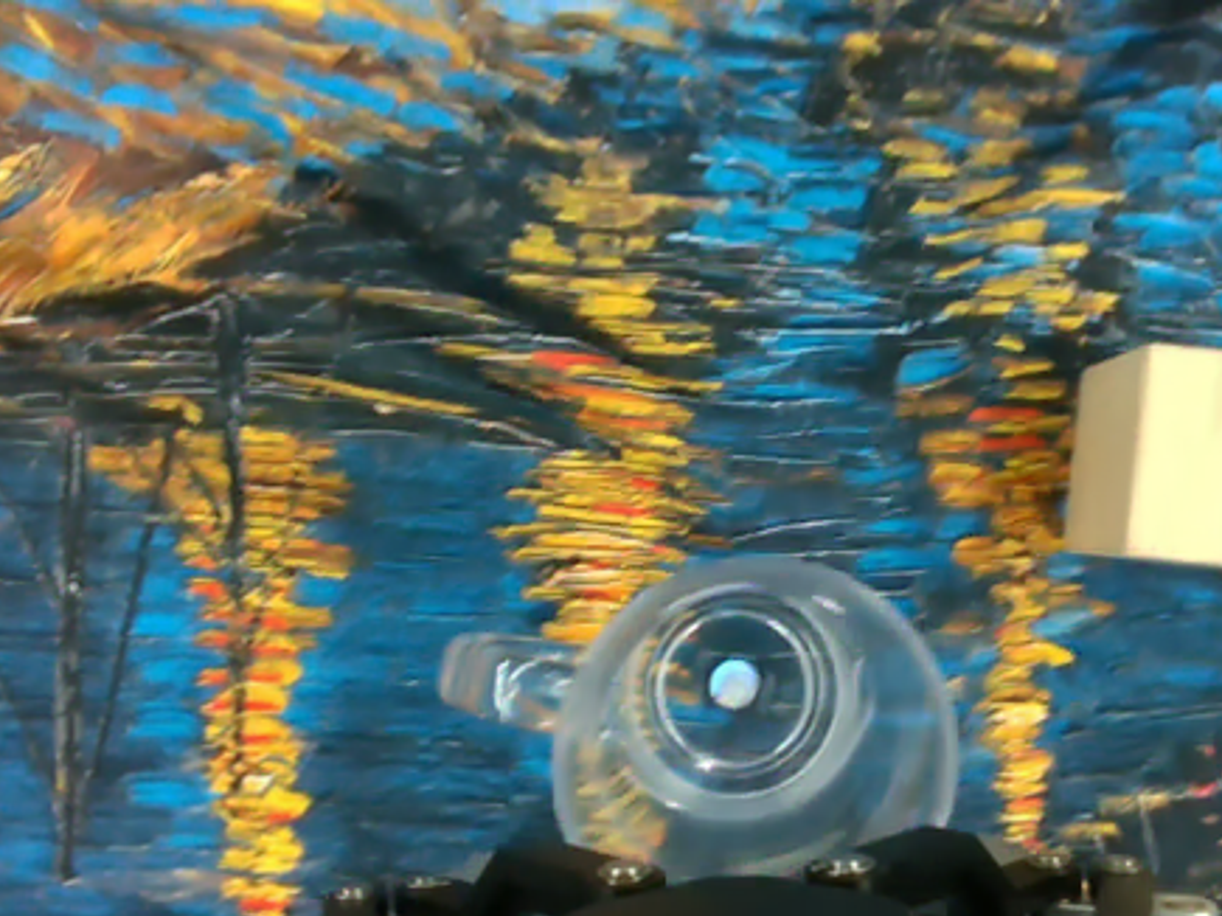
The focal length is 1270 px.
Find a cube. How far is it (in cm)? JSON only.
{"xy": [1212, 425], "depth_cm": 36.5}
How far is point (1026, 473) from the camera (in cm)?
41.8
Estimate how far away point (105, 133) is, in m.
0.404
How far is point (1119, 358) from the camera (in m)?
0.388
